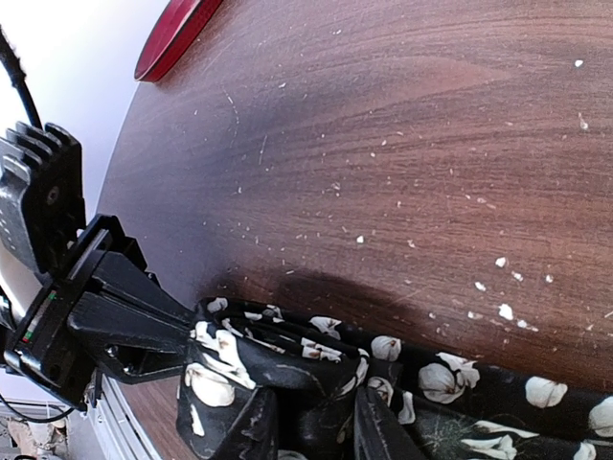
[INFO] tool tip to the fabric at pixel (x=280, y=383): 1.4 centimeters.
